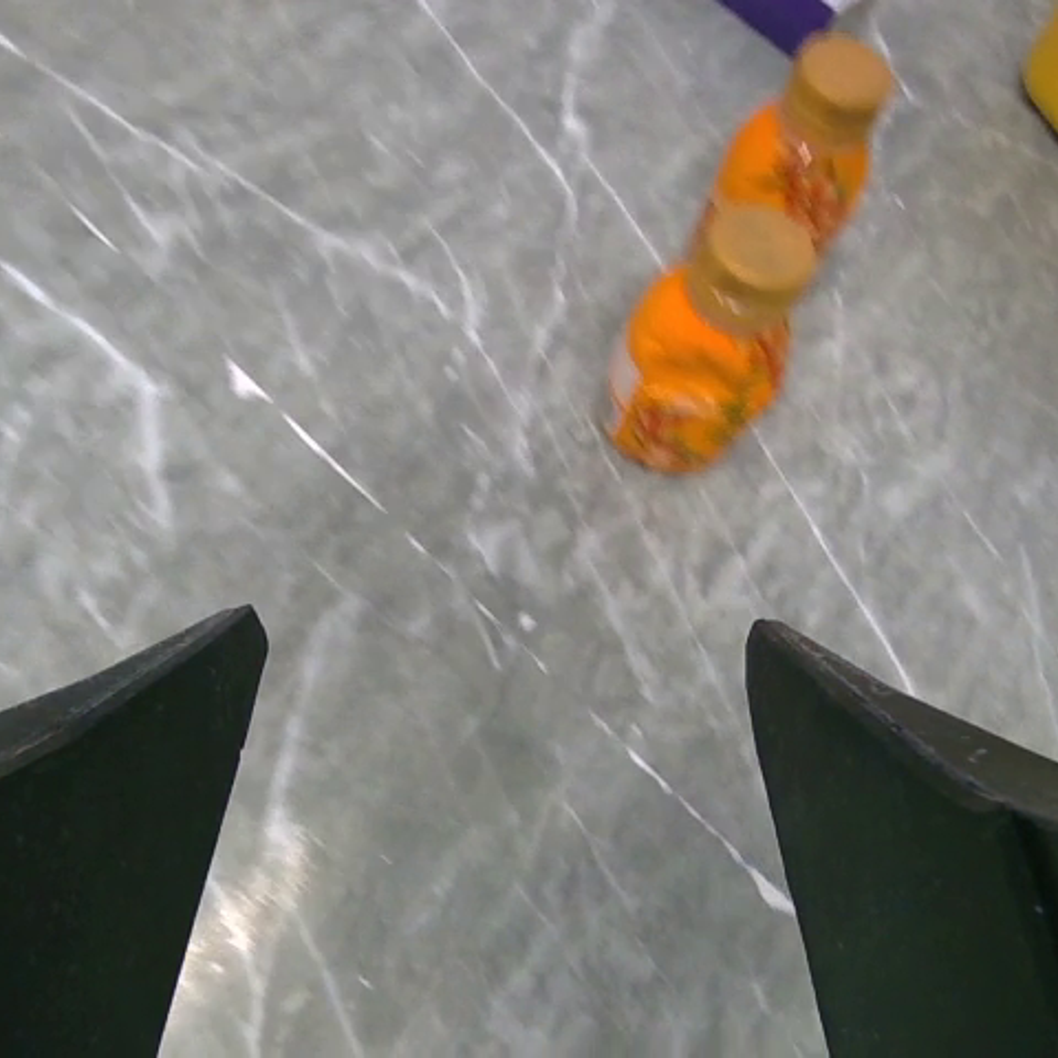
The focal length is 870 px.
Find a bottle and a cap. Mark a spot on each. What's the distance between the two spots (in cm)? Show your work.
Bottle: at (702, 351), depth ≈ 31.8 cm
Cap: at (838, 89), depth ≈ 33.2 cm
Offset across the image ≈ 12.0 cm
Depth offset = 33.2 − 31.8 = 1.4 cm
Distance = √(offset across the image² + depth offset²) = √(12.0² + 1.4²) = 12.1 cm
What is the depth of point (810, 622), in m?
0.371
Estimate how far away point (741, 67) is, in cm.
50.6
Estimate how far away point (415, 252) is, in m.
0.418
